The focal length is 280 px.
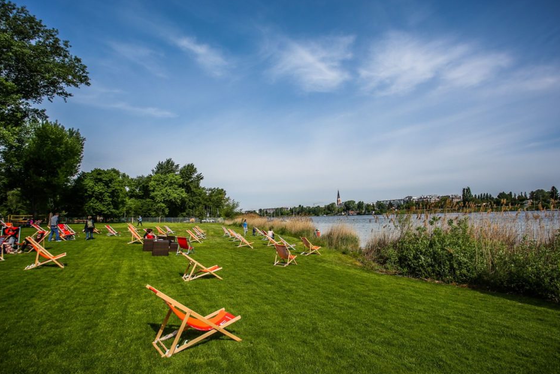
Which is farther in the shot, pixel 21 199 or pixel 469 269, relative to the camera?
pixel 21 199

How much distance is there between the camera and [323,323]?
5.11 m

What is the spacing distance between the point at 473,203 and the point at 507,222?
200 centimetres

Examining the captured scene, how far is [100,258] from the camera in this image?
34.6ft

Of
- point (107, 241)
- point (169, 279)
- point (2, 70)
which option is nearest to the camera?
point (169, 279)

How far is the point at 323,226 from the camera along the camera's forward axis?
1245 inches

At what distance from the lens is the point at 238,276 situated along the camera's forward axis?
8.72m

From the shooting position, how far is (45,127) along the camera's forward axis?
33.0 meters

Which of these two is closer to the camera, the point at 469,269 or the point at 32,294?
the point at 32,294

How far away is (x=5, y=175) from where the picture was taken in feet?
97.4

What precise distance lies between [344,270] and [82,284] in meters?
8.13

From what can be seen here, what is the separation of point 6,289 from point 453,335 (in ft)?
29.7

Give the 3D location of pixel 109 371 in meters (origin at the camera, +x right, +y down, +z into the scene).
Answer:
(-2.05, 2.22, 3.45)

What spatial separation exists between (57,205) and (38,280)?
141 feet

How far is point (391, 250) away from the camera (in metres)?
11.7

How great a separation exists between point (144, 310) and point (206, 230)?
2398 cm

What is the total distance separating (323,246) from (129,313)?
1371 centimetres

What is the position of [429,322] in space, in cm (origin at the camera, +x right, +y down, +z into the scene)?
(284, 257, 530)

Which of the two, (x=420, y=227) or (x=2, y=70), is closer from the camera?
(x=420, y=227)

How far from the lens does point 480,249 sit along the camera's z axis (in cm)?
933

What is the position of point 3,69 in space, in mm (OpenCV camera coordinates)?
(-20002, -8529, 20601)

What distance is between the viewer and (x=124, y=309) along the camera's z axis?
5427 mm

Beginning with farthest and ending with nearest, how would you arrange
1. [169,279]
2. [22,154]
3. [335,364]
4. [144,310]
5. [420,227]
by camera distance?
1. [22,154]
2. [420,227]
3. [169,279]
4. [144,310]
5. [335,364]
